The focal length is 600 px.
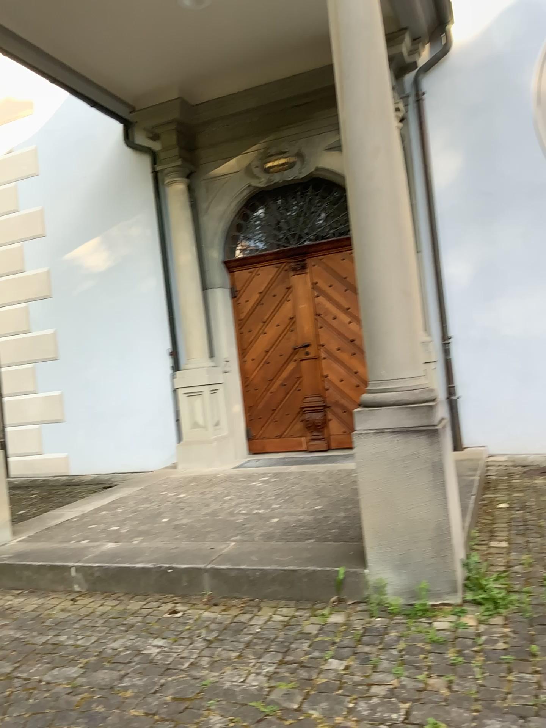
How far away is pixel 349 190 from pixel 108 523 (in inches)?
114

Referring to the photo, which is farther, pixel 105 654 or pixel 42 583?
pixel 42 583

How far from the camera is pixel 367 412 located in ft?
9.65

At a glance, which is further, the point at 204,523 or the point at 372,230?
the point at 204,523

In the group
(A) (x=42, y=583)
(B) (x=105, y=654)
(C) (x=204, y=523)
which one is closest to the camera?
(B) (x=105, y=654)

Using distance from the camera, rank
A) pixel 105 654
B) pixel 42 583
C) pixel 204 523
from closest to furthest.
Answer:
1. pixel 105 654
2. pixel 42 583
3. pixel 204 523

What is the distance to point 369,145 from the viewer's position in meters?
2.98

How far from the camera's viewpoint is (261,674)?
2361 millimetres

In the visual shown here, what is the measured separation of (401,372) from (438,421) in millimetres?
286

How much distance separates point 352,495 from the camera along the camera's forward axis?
4.42m

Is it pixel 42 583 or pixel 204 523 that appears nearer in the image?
pixel 42 583

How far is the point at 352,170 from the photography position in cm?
302

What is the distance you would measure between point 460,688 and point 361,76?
2688mm

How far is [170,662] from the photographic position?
2543mm

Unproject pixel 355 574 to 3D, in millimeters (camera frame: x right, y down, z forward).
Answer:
(417, 1087, 3010)

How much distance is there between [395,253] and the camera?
9.70ft

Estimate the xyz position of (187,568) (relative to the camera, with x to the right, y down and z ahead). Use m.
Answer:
(-0.46, 1.18, 3.34)

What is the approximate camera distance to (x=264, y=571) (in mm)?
3139

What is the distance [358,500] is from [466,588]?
2.09 ft

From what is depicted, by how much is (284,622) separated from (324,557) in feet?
1.55

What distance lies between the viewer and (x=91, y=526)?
14.2 ft

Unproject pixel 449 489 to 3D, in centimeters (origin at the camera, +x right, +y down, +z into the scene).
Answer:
(82, 61, 279)

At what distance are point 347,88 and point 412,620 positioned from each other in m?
2.53
